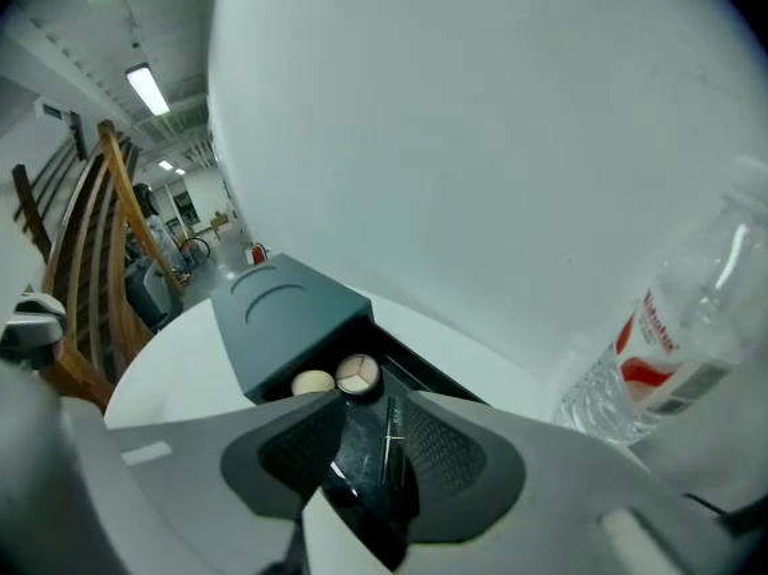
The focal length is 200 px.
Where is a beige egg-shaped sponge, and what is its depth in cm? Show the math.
Location: (313, 383)
Edge pixels: (292, 384), (334, 379)
Apparent size = sqrt((334 - 292)^2 + (384 - 379)^2) = 42 px
True size ≈ 3.9 cm
Depth = focal length * true size / apparent size = 200 * 3.9 / 42 = 18.6 cm
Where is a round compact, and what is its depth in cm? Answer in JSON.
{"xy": [359, 377], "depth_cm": 19.8}
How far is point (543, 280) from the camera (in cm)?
13.7
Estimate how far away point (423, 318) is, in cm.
29.0
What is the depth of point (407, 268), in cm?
27.6
